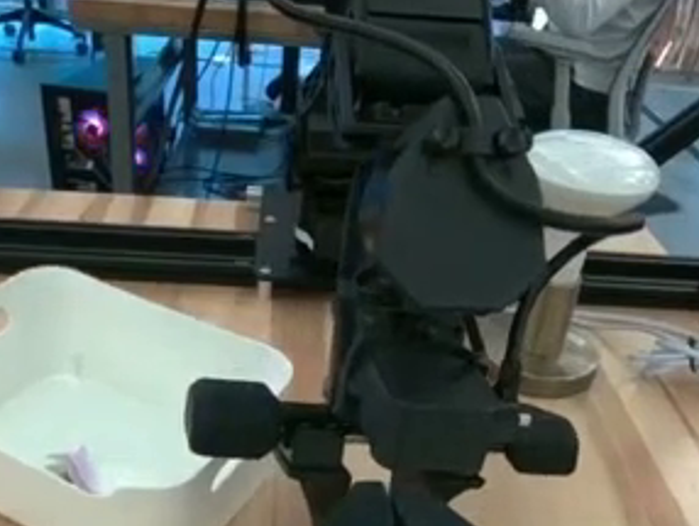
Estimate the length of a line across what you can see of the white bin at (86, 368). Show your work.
Actual size ≈ 15.8 cm
Edge pixels: (22, 525), (136, 297)
Size in pixels = √((136 − 22)² + (525 − 297)²) = 255 px
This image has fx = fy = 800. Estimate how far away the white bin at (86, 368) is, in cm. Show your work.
Distance from the camera = focal length × actual size ÷ size in pixels = 800 × 15.8 ÷ 255 = 49.6 cm
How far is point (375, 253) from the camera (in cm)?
28.2
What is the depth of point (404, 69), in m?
0.336
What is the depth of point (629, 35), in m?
1.755
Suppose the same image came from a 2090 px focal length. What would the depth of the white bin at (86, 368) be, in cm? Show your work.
Distance from the camera = focal length × actual size ÷ size in pixels = 2090 × 15.8 ÷ 255 = 129.5 cm
